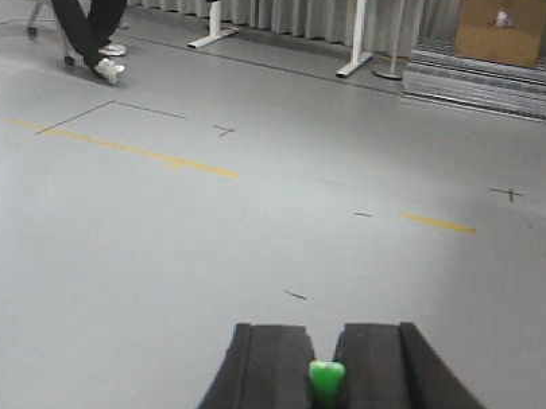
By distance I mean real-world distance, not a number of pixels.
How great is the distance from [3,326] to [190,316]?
1.505ft

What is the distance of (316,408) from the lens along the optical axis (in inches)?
3.79

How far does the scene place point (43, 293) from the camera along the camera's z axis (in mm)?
1874

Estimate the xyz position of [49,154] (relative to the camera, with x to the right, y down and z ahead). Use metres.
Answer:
(-0.871, -0.199, 2.694)

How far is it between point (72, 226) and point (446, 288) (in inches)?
47.53

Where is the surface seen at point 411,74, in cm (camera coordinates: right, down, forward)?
(80.5, -75.6, 380.5)

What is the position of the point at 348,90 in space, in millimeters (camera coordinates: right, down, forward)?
(435, -657, 3801)

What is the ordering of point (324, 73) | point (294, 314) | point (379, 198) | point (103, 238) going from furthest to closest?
point (324, 73) → point (379, 198) → point (103, 238) → point (294, 314)

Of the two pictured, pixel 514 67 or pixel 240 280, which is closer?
pixel 240 280

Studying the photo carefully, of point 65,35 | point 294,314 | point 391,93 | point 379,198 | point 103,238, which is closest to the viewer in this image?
point 294,314

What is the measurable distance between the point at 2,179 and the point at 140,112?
0.879 metres

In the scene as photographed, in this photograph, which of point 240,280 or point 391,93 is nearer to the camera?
point 240,280

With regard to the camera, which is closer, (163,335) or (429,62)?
(163,335)

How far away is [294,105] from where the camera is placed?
3498 mm

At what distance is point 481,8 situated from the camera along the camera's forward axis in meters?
3.744

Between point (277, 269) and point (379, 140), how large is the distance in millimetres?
1294

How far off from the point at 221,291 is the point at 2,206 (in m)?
0.863

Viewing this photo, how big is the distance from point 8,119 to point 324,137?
1381mm

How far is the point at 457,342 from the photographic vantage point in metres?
1.787

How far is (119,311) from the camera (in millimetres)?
1822

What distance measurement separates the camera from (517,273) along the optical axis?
2127 mm

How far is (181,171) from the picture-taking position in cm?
264.3

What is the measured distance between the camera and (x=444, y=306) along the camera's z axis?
1.940 metres
